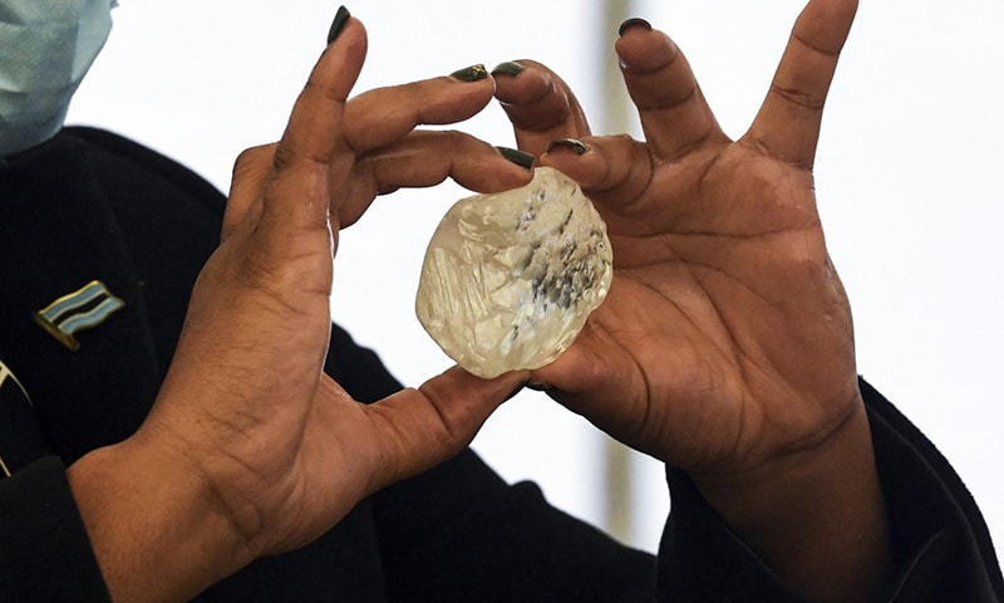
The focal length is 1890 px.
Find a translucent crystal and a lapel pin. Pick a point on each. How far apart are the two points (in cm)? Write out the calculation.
Translucent crystal: at (513, 275), depth ~ 61.4 cm
Lapel pin: at (78, 313), depth ~ 66.9 cm
Difference in the image plane ~ 15.5 cm
Depth difference = 66.9 - 61.4 = 5.5 cm
Straight-line distance = sqrt(difference in the image plane**2 + depth difference**2) = sqrt(15.5**2 + 5.5**2) = 16.4 cm
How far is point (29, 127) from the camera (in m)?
0.668
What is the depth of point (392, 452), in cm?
58.3
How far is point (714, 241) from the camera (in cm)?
64.0
